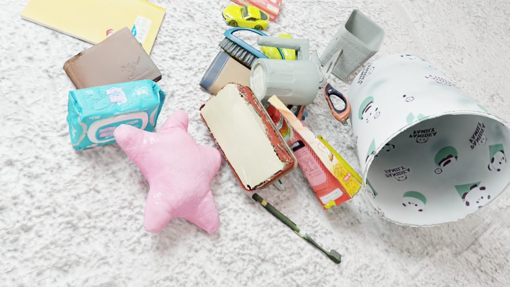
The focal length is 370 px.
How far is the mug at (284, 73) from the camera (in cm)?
66.5
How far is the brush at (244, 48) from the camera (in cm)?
71.4
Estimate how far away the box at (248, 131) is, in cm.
59.3
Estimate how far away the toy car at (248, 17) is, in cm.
78.6
